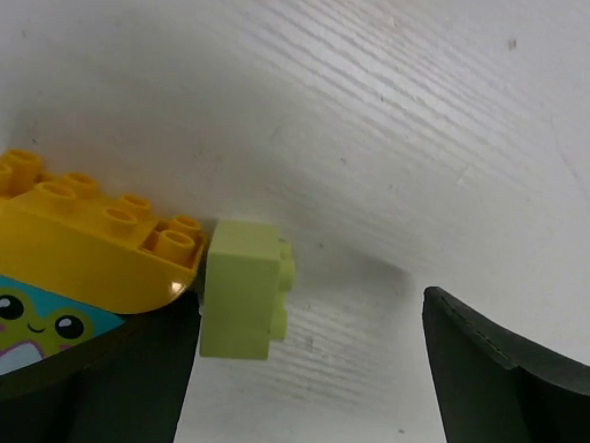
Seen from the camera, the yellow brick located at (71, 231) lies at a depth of 11.2 cm.
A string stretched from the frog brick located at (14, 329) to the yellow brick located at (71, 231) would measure 3.3 cm.
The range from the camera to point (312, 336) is 16.1 cm.
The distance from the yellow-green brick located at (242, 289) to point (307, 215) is 3.7 cm.
